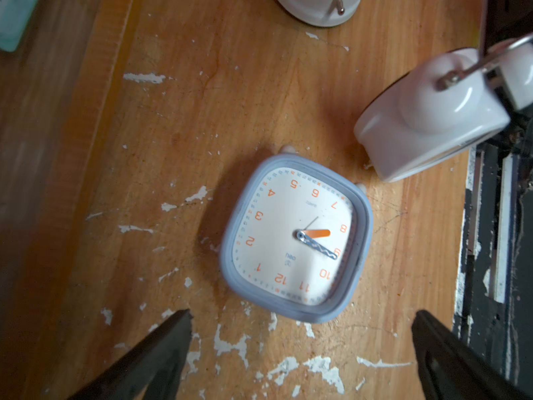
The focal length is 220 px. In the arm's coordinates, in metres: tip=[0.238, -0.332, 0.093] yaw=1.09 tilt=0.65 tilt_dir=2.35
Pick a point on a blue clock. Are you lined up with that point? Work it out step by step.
Blue clock: at (296, 240)
Spot straight below the gripper: (281, 288)
Error right in the image: about 0.011 m
Error up in the image: about 0.028 m
Image right, in the arm's axes = (cos(yaw), sin(yaw)) = (cos(1.09), sin(1.09)) = (0.462, 0.887)
Image up, in the arm's axes = (-sin(yaw), cos(yaw)) = (-0.887, 0.462)
Move = error right * image right + error up * image up = 0.011 * (0.462, 0.887) + 0.028 * (-0.887, 0.462) = (-0.020, 0.023) m
Goal = tip + move = (0.238, -0.332) + (-0.020, 0.023) = (0.218, -0.309) m
Length of the move = sqrt((-0.020)^2 + 0.023^2) = 0.030 m
Lined up (within 0.02 m)? 0.030 >= 0.02, so no
